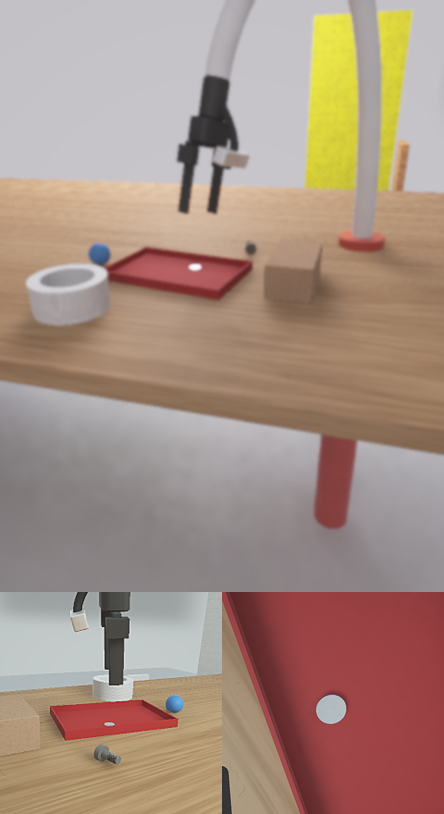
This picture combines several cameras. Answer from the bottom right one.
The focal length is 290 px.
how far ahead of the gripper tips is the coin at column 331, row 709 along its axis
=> About 9.4 cm.
